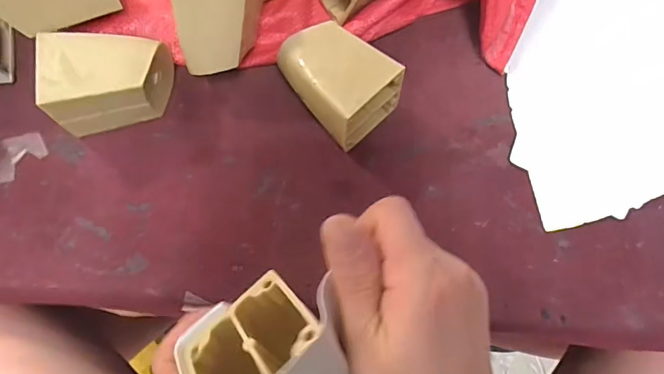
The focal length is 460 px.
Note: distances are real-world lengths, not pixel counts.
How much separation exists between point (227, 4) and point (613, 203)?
0.302 meters

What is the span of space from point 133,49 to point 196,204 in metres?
0.111

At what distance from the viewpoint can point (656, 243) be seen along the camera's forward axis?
326 millimetres

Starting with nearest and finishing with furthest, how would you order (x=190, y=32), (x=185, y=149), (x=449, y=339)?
(x=449, y=339)
(x=190, y=32)
(x=185, y=149)

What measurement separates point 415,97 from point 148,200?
0.691 ft

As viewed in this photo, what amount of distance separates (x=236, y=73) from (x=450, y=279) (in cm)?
23.9

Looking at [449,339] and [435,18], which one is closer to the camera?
[449,339]

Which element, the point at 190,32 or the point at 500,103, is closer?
the point at 190,32

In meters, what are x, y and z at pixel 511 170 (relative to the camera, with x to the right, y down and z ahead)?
(0.132, -0.012, 0.338)

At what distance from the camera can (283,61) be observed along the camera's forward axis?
0.320m

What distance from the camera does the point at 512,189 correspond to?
336mm

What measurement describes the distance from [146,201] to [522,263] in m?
0.268

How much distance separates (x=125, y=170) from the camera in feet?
1.088

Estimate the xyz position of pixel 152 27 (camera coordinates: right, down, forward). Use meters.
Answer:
(-0.132, -0.118, 0.340)

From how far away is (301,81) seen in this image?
314 millimetres

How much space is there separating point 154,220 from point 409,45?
23.4 centimetres

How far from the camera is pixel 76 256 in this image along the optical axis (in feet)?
1.042

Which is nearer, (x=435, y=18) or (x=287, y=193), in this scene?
(x=287, y=193)

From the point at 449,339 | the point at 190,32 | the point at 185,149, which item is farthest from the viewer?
the point at 185,149

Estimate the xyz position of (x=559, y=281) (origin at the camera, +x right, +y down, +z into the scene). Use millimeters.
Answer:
(157, 65, 318)

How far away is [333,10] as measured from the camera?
35.8cm

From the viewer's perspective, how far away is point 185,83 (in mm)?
355

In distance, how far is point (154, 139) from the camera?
13.29 inches
